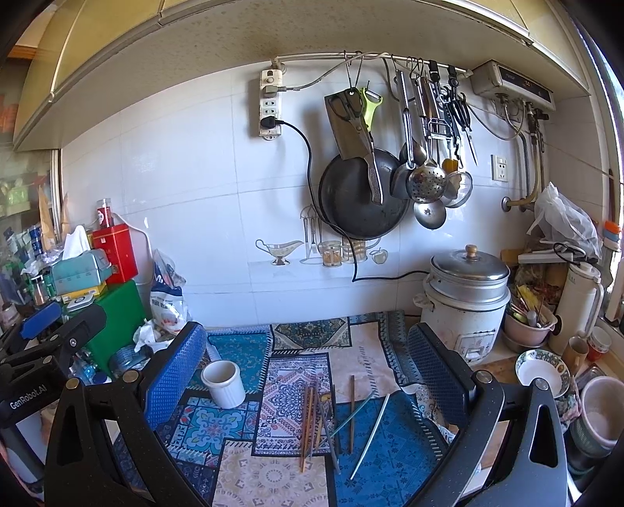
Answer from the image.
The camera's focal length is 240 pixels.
<question>I'd like to know which is nearer the camera: point 249,391 or point 308,337.</question>
<answer>point 249,391</answer>
<question>i need the depth for the white cup at 223,384</question>
<answer>approximately 445mm</answer>
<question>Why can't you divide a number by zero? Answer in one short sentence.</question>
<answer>No number multiplied by zero can give back a nonzero starting number, and zero divided by zero has no single answer.</answer>
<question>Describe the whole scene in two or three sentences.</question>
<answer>A gripper with blue pads reaches over a kitchen counter covered with a patterned patchwork cloth, where a cup and several thin sticks lie. Utensils and a dark pan hang against a white tiled wall under overhead cabinets. Both sides of the counter are crowded with containers, bags and kitchen items.</answer>
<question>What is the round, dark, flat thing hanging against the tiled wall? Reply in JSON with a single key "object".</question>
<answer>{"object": "frying pan"}</answer>
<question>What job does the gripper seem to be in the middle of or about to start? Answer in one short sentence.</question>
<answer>It seems to be about to pick up the loose sticks on the cloth, perhaps to put them in the cup.</answer>
<question>How far is point 227,151 located from the white cup at 223,384?</question>
<answer>approximately 584mm</answer>
